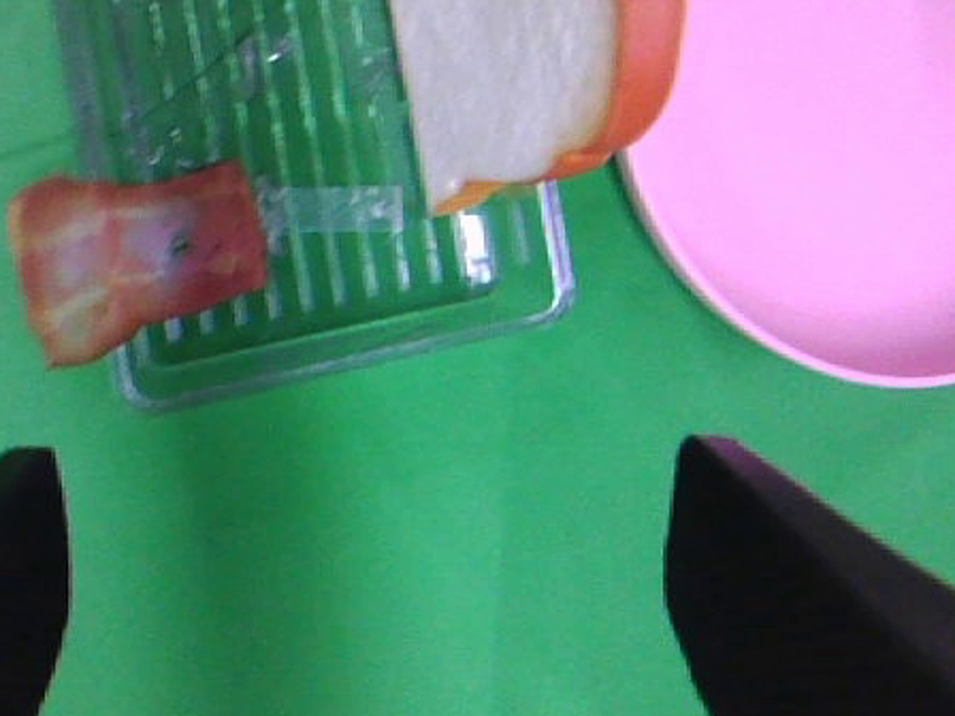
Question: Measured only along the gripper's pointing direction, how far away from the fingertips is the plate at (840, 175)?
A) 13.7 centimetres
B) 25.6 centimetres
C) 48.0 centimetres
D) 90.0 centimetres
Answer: B

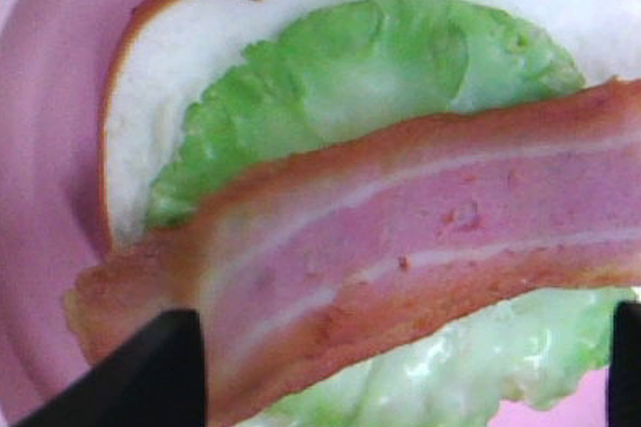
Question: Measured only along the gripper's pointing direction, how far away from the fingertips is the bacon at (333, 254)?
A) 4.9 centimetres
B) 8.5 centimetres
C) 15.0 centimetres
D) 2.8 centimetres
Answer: A

